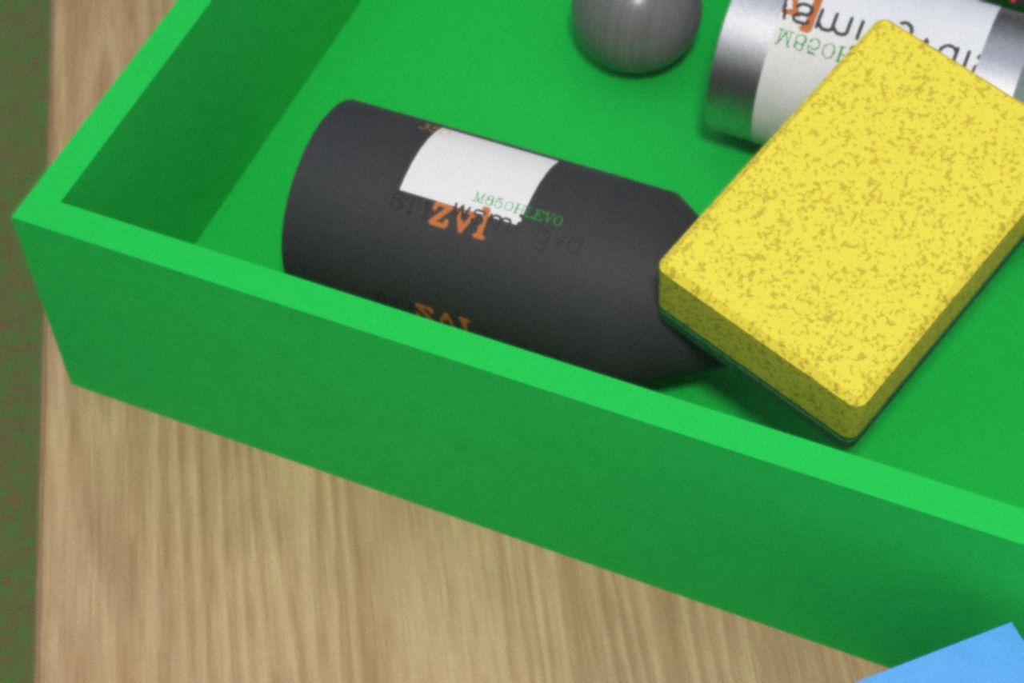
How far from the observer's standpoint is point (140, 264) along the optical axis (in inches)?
19.87

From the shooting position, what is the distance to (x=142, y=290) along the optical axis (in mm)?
515

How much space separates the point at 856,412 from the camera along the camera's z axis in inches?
18.79

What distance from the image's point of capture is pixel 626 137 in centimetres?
62.3

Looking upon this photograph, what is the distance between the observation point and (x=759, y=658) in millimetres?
509

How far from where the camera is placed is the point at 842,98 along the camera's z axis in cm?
51.0

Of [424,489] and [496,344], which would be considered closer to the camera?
[496,344]

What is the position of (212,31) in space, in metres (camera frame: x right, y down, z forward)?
(-0.088, -0.092, 0.569)

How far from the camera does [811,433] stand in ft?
1.802

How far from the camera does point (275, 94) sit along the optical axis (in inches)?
24.55

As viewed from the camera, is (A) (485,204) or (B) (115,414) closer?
(A) (485,204)

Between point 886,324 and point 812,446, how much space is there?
0.042 metres

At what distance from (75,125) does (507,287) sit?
19.0 centimetres

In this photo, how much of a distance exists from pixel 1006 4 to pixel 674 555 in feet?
0.848

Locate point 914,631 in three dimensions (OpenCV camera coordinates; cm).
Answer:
(10.2, 7.3, 48.8)

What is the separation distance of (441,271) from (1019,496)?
6.77 inches

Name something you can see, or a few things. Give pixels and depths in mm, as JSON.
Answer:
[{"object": "sponge", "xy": [855, 233], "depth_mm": 492}]

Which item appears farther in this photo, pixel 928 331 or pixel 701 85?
pixel 701 85
